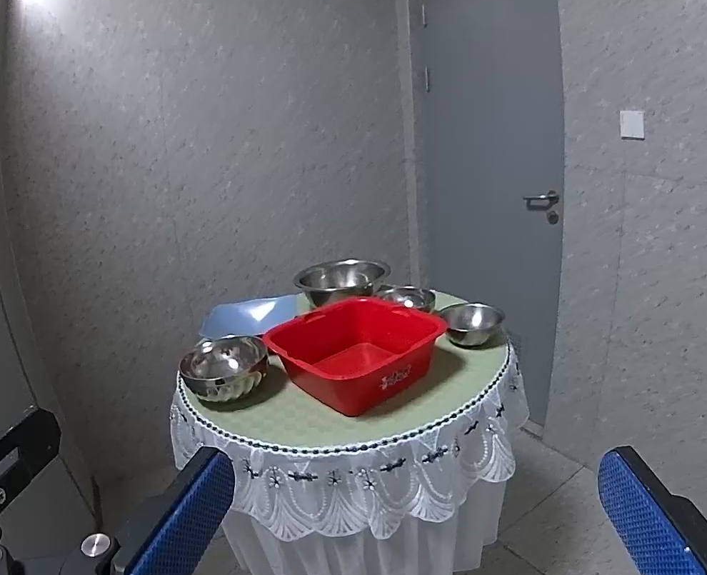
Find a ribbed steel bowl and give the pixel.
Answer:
[225,366]

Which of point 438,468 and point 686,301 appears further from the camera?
point 686,301

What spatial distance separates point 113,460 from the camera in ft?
5.731

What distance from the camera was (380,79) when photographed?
6.719ft

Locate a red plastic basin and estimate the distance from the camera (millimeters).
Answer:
(355, 350), 787 millimeters

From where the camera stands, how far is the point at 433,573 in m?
0.642

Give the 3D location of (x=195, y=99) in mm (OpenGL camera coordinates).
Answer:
(-671, 777, -1629)

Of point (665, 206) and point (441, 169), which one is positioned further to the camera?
point (441, 169)

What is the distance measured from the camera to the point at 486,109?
1758mm

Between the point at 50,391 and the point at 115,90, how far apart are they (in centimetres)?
123.6

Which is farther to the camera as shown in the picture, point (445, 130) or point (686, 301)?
point (445, 130)

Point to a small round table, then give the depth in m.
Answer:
(309, 418), 0.608 m

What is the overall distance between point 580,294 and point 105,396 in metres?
2.017

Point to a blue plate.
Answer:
(248, 314)

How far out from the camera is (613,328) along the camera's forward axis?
138.4 cm

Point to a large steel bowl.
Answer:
[341,280]

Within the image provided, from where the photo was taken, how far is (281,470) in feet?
1.802

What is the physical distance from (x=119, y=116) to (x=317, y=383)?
1.491 meters

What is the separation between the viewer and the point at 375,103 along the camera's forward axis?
2.071 m

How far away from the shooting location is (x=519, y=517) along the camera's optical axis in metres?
1.397

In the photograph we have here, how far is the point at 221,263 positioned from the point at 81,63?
108.2 cm

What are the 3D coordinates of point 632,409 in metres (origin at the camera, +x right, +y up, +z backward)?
(1.025, -0.444, -1.348)
